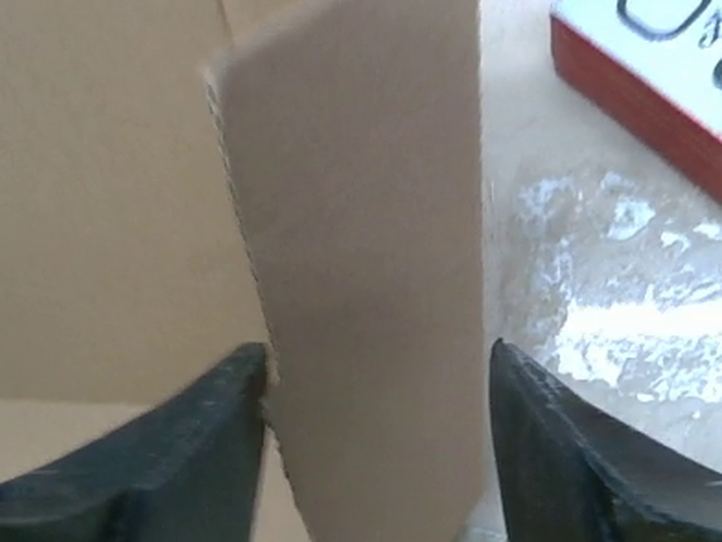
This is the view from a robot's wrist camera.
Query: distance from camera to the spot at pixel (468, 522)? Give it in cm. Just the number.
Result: 24.7
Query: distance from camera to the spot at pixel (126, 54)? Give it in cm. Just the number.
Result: 17.3
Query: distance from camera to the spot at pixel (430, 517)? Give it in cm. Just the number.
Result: 18.8
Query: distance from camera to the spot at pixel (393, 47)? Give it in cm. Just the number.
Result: 11.5
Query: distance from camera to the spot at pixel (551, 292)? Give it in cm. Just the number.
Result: 25.2
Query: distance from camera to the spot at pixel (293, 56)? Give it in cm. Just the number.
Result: 10.2
